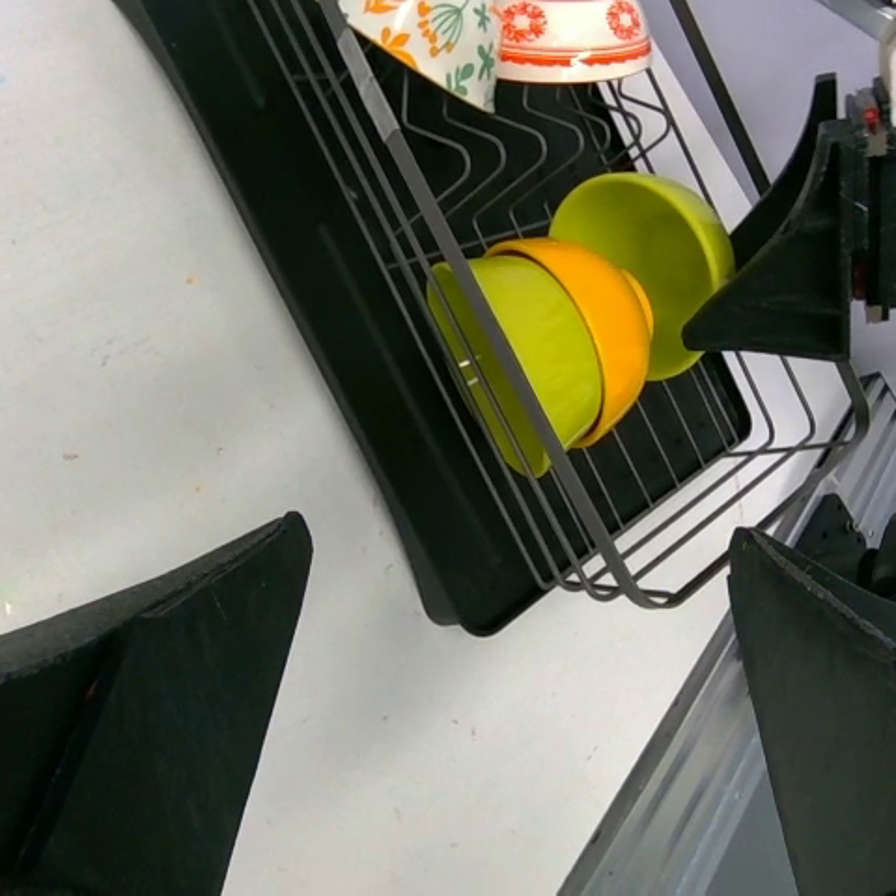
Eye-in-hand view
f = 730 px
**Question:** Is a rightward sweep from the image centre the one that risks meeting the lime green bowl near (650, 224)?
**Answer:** Yes

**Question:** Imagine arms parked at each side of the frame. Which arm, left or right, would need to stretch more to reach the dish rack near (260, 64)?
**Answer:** Right

